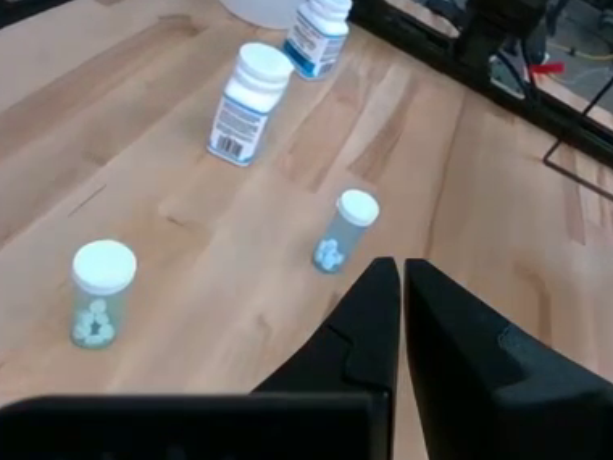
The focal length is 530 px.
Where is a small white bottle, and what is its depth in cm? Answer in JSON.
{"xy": [255, 87], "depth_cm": 36.8}
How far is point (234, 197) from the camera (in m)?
0.386
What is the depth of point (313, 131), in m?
0.484
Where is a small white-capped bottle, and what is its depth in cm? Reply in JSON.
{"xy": [104, 265], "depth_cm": 23.8}
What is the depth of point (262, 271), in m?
0.350
